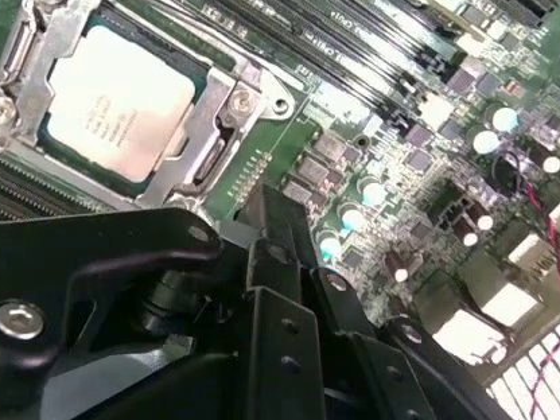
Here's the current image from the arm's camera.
Range to point (222, 187), in centimeters? Number only.
20.4
State how much farther from the camera point (490, 276) is than point (466, 380). I need it in centimeters. Number only.
9.3
Where along the depth axis is point (164, 119), counting from the camera, in centimeters? Number only.
18.4
